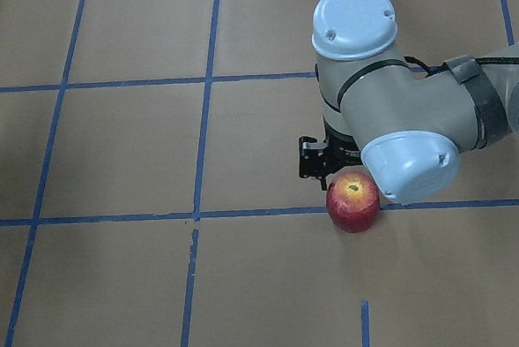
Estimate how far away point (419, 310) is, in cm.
81.5
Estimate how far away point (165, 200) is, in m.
0.906
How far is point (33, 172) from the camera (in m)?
0.942
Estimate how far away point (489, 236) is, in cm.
85.8
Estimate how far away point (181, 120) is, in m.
0.966
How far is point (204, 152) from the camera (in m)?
0.940
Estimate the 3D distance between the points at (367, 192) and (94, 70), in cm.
52.9
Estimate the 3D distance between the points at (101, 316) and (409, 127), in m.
0.544
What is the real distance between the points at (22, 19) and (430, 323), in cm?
87.2
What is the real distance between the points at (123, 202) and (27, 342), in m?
0.229
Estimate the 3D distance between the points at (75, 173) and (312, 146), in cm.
42.4
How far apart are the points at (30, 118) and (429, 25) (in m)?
0.663
